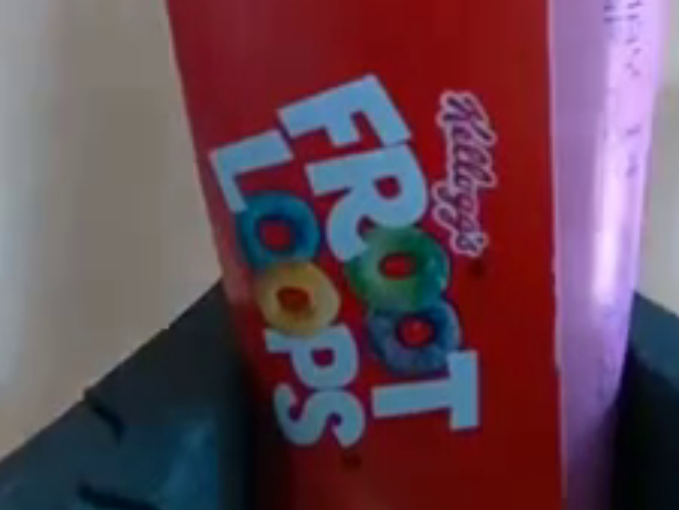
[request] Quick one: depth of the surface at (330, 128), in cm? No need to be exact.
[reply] 7
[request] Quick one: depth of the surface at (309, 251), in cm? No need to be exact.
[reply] 7
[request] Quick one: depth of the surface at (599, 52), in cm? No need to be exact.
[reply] 7
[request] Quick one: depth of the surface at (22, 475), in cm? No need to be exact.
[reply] 6
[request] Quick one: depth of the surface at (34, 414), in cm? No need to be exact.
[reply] 31
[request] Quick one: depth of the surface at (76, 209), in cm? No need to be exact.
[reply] 30
